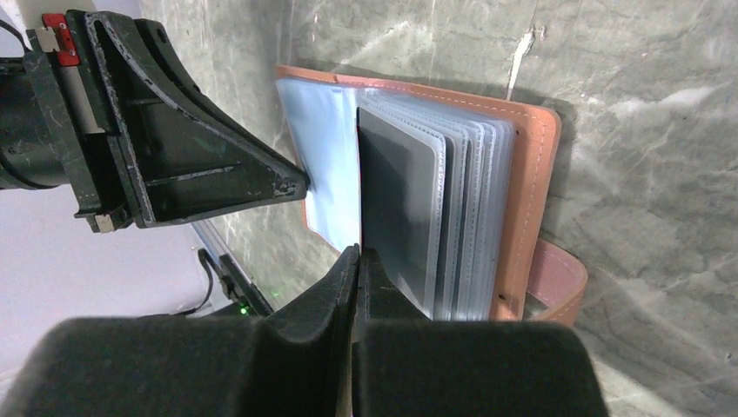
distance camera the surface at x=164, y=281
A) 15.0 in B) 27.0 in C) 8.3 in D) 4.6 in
B

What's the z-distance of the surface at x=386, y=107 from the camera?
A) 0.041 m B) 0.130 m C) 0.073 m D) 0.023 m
B

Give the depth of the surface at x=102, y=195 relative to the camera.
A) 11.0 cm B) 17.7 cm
B

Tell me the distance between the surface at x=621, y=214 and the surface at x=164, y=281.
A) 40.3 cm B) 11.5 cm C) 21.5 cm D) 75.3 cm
D

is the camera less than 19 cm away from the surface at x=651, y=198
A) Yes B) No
A

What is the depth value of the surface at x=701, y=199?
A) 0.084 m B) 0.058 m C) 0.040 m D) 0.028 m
A

